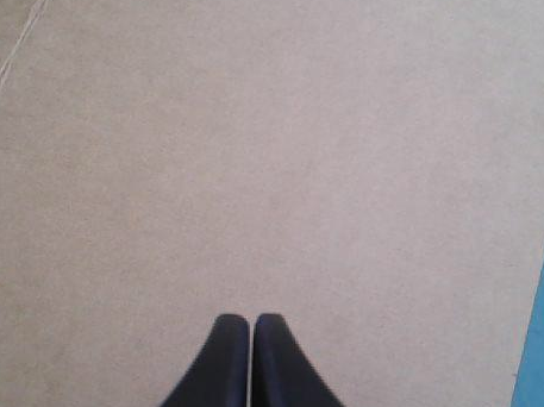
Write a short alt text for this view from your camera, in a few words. Dark gripper fingers over a plain beige surface
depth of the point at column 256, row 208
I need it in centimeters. 27.4 cm
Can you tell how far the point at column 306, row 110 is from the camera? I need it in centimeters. 29.0 cm
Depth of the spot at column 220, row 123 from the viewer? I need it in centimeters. 29.1 cm
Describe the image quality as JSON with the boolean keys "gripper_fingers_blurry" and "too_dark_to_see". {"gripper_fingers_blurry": true, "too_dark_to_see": false}
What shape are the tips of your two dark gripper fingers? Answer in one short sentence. The tips are rounded.
